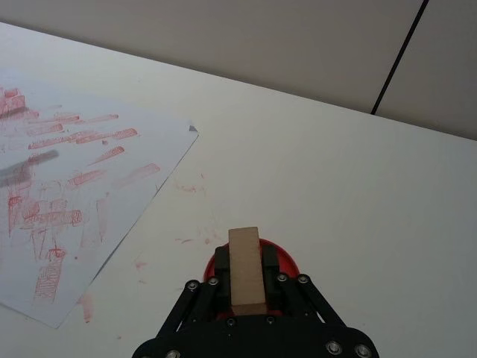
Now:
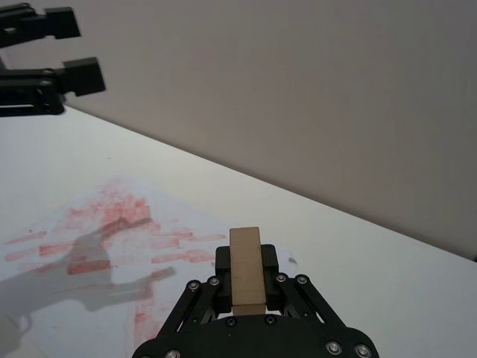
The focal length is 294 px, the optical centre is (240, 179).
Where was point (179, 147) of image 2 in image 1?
[63, 36]
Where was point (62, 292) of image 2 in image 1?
out of view
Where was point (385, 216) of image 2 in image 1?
[291, 82]
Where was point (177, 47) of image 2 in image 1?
out of view
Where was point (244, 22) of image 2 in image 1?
out of view
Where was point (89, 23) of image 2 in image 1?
out of view
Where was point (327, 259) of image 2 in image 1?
[231, 124]
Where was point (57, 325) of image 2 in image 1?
out of view
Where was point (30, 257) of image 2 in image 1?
out of view
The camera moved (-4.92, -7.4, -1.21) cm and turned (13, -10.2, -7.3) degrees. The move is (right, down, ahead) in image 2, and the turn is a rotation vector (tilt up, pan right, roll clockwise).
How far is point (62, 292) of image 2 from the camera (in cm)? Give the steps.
In image 1: out of view, so can't triangulate
Depth: about 28.0 cm
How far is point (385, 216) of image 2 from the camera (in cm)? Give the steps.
In image 1: (291, 82)
Lens distortion: small
With the camera's turn undone = (291, 82) rotated by (-13, 10.2, 7.3) degrees = (352, 159)
Shift in y = 159 - 216 = -57 px
Pixels from centre = 159 - 179 = -20 px
Depth = (focal length * move down - pixels from centre * move ahead) / shift = (294 * (-7.4) - (-20) * (-1.21)) / (-57) = (-2175.6 - 24.2) / (-57) = -2199.8 / (-57) = 38.6 cm
